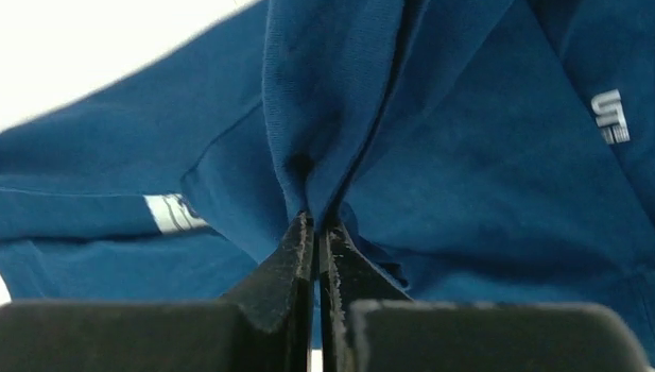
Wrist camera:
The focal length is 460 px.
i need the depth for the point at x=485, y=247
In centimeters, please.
24.3cm

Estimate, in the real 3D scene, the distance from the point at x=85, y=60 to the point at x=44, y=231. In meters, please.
0.194m

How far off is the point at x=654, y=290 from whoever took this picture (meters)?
0.214m

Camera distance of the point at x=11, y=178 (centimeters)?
37.9cm

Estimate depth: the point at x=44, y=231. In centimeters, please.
43.3cm

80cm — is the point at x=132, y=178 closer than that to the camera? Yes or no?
yes

